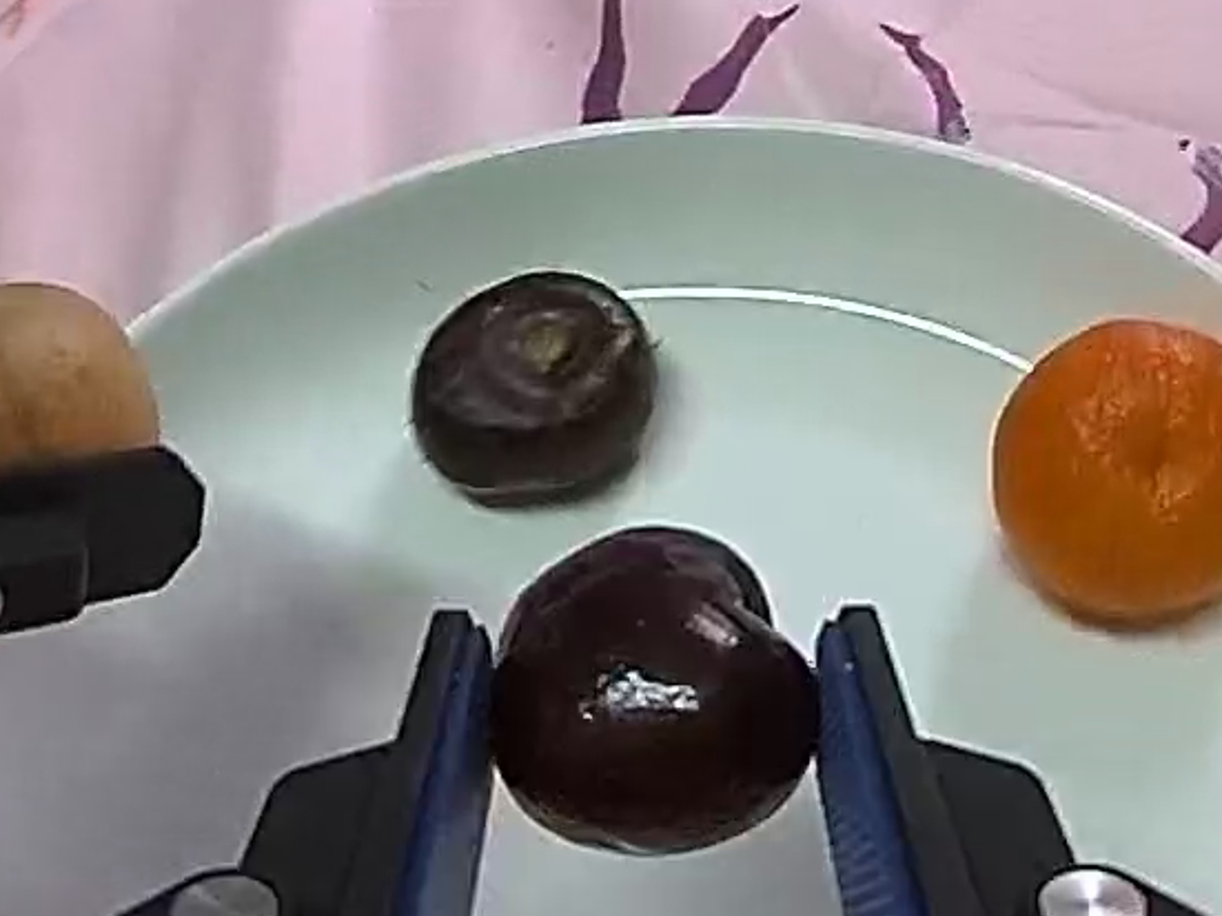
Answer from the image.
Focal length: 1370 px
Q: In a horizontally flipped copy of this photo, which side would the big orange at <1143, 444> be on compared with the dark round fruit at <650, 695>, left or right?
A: Left.
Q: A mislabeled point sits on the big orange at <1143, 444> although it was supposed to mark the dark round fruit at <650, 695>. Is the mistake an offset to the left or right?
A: Right.
